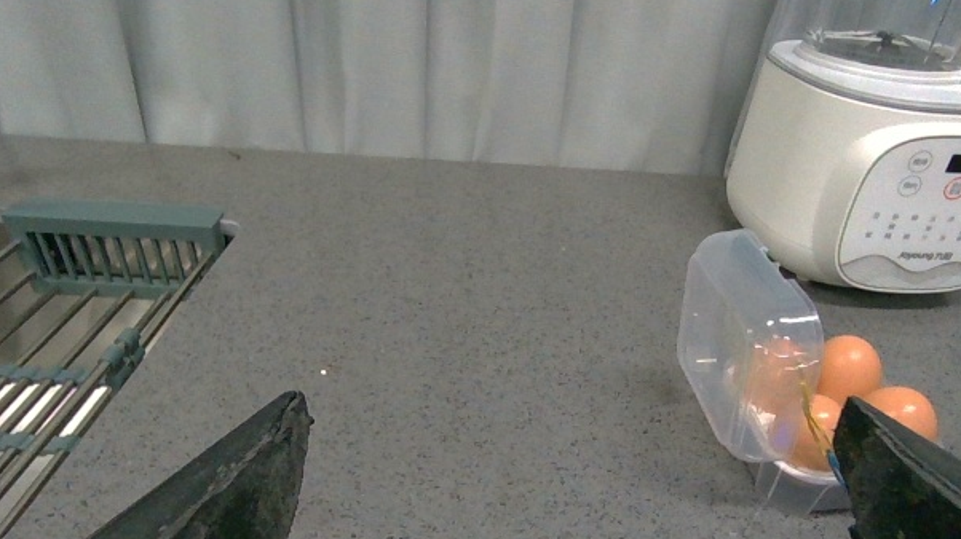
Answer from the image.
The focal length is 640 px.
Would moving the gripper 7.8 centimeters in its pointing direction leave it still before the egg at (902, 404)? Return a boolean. true
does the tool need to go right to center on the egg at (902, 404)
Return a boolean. true
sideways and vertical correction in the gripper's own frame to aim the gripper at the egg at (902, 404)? right by 20.0 centimeters, down by 15.0 centimeters
